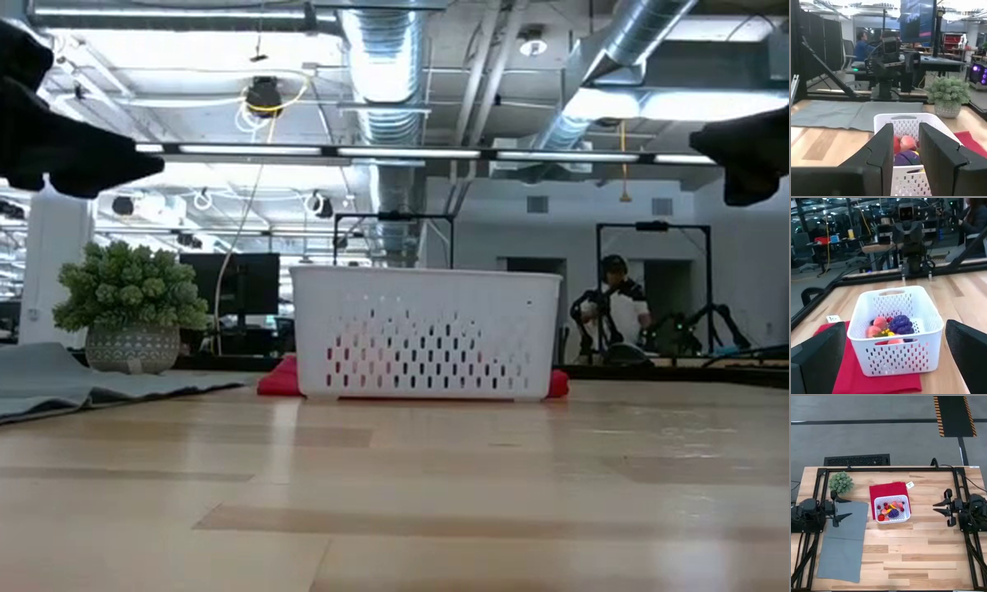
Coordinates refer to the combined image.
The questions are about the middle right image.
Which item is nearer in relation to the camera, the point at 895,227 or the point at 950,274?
the point at 895,227

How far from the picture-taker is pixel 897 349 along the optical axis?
273mm

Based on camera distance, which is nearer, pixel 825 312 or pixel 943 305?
pixel 943 305

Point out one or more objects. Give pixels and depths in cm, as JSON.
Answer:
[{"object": "produce", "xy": [890, 327], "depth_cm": 38.2}, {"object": "white latticed basket", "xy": [893, 357], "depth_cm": 28.2}]

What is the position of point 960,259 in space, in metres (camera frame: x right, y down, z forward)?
(0.306, -0.156, 0.779)

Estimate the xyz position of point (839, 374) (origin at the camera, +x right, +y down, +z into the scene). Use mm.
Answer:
(-91, 144, 316)

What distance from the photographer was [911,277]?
790mm

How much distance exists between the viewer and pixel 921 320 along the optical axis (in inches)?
17.67

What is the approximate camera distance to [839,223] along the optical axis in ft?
14.832

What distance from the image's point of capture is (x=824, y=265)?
189.83 inches

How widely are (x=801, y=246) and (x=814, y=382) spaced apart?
17.274ft

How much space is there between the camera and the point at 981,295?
562 mm

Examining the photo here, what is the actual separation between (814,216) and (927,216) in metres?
4.691

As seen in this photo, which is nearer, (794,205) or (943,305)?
(943,305)

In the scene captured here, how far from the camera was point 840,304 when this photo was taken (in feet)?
2.059

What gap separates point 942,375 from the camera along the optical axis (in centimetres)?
29.7

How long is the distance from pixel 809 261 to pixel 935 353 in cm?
510.1

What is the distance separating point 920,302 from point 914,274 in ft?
1.210
